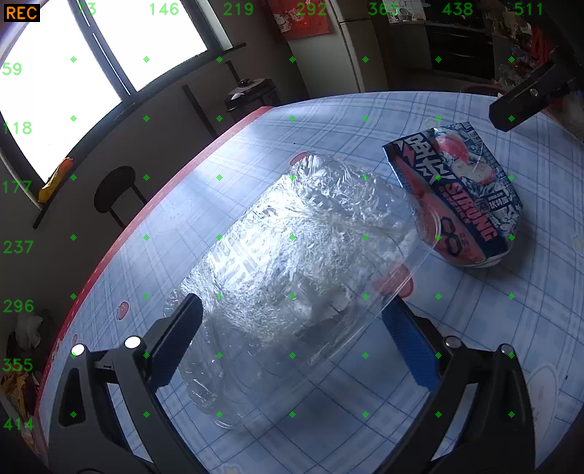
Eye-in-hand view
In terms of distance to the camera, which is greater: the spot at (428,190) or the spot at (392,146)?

the spot at (392,146)

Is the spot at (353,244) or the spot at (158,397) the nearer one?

the spot at (353,244)

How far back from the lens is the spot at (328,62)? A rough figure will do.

1138 millimetres

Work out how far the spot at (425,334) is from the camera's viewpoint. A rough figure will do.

69 millimetres

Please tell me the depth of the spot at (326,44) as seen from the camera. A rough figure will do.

1019 millimetres

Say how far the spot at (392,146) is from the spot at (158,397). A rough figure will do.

271 millimetres

